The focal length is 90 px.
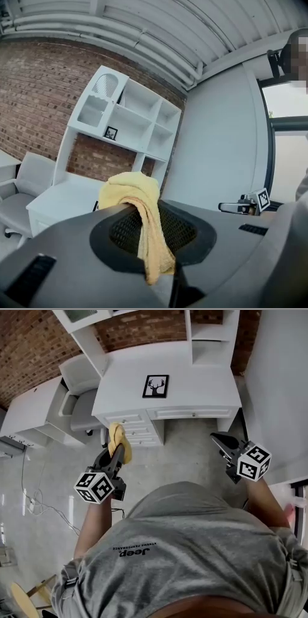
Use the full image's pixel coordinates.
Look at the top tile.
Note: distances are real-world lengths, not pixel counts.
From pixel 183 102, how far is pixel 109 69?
1.35 m

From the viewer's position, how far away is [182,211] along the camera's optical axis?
0.07 meters

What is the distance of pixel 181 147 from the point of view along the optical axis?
4.669 ft

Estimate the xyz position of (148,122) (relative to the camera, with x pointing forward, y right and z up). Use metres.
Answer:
(0.970, -0.058, 0.333)

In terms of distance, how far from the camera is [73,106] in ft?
2.61

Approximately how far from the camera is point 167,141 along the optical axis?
1.13 metres

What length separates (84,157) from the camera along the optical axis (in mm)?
891

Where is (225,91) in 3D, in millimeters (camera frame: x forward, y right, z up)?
(1001, 998, 855)

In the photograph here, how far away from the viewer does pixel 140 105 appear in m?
1.09

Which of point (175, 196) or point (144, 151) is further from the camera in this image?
point (175, 196)

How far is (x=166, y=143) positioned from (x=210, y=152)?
0.53 m

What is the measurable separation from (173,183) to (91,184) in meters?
1.06

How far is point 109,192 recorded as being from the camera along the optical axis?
99mm

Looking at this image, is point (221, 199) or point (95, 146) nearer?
point (221, 199)

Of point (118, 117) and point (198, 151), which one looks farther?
point (198, 151)

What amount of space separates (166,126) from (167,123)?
5.0 cm

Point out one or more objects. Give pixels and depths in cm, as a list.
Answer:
- cloth [135, 201]: 8.7 cm

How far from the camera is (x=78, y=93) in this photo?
31.35 inches
